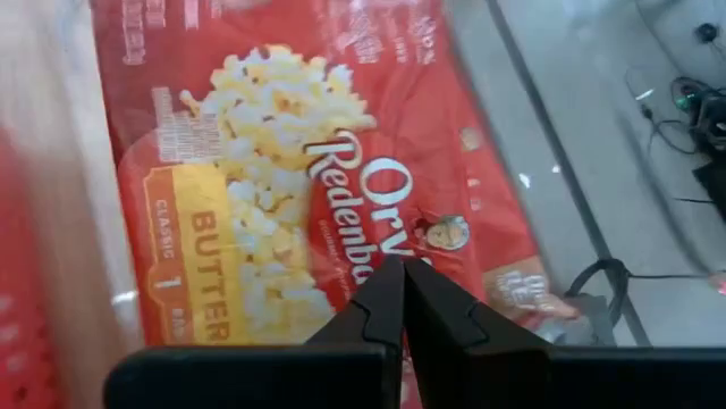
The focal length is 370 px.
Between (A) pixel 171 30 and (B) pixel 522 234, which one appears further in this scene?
(B) pixel 522 234

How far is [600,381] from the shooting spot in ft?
0.116

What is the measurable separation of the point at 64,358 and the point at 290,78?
0.294 feet

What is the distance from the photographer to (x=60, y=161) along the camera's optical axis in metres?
0.093

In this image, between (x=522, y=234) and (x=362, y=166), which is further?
(x=522, y=234)

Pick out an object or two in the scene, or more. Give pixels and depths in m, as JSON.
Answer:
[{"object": "red popcorn bag", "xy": [294, 148], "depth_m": 0.104}]

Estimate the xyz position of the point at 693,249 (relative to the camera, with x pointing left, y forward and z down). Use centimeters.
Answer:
(-138.6, 152.5, 18.0)

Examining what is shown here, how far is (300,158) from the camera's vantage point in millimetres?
104

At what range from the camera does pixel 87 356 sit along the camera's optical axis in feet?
0.284

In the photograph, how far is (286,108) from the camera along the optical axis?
104 mm

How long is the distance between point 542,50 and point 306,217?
1.795 meters

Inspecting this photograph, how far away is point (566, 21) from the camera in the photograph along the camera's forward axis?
1.642 meters

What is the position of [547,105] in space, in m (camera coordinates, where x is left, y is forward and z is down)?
(-0.759, 1.510, -0.419)

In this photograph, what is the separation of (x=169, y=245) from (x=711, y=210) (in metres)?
2.230

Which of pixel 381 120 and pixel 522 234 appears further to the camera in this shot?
pixel 522 234

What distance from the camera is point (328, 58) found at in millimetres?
110

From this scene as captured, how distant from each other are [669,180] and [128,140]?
2.078 metres

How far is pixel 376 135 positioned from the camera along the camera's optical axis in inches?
4.33
